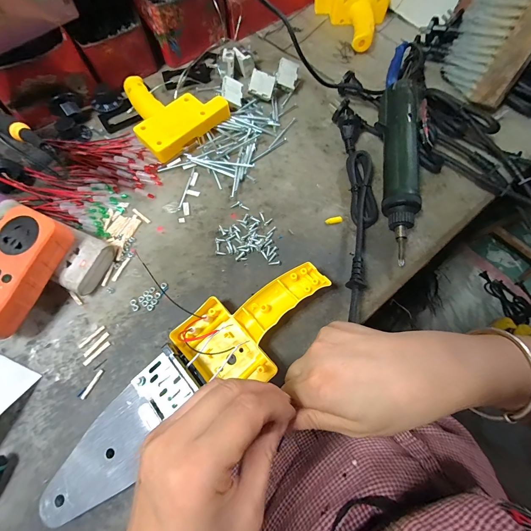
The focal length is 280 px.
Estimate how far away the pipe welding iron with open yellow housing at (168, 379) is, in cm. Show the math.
Edge pixels: (38, 515), (319, 270)
Physical size parallel to the image plane: about 35.5 cm
Size in the image = sqrt((319 - 38)^2 + (515 - 270)^2) = 373 px
Depth = focal length * physical size / size in the image = 280 * 35.5 / 373 = 26.6 cm
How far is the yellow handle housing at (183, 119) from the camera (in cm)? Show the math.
Edge pixels: (130, 103), (228, 103)
Physical size parallel to the image plane: about 14.4 cm
Size in the image = 228 - 130 = 98 px
Depth = focal length * physical size / size in the image = 280 * 14.4 / 98 = 41.1 cm
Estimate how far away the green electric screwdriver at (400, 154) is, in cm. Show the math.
Edge pixels: (398, 46), (401, 266)
Physical size parallel to the image plane: about 28.3 cm
Size in the image = sqrt((401 - 398)^2 + (266 - 46)^2) = 220 px
Depth = focal length * physical size / size in the image = 280 * 28.3 / 220 = 36.0 cm
